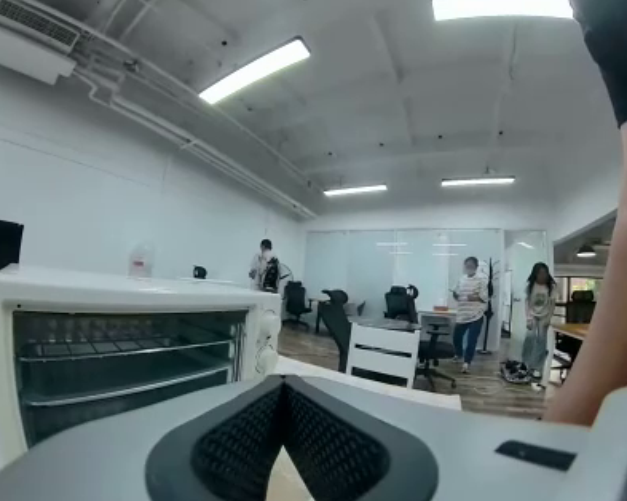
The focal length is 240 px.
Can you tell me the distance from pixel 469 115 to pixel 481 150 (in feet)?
2.258

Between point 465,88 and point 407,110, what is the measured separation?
896mm

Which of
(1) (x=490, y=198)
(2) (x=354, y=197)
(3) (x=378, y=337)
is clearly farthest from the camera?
(2) (x=354, y=197)

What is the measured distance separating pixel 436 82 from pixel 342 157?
232.7 cm

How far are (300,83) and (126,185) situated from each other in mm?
2653

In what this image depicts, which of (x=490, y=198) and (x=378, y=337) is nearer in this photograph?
(x=378, y=337)

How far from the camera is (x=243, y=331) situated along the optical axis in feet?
1.229

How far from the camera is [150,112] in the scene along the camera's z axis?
2080mm

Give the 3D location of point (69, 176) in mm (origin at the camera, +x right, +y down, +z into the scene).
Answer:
(-2623, -849, 1783)

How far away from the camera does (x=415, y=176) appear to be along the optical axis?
201.08 inches

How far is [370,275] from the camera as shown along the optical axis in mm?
5086

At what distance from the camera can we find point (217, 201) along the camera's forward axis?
3699 millimetres

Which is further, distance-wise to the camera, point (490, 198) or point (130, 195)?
point (490, 198)

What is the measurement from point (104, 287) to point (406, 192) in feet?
18.403

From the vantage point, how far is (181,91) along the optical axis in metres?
2.596

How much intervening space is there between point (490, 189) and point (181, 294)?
574.4cm

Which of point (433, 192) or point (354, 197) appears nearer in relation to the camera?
point (433, 192)

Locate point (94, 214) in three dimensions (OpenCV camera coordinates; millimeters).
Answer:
(-2459, -433, 2065)

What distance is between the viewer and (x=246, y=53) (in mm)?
2350

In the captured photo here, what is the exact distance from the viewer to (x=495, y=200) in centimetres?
431.0

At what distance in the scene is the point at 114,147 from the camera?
7.266 ft

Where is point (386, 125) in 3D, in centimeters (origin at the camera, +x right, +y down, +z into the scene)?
(125.6, -207.6, 374.7)

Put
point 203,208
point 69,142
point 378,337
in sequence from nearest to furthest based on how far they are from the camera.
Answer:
point 378,337, point 69,142, point 203,208
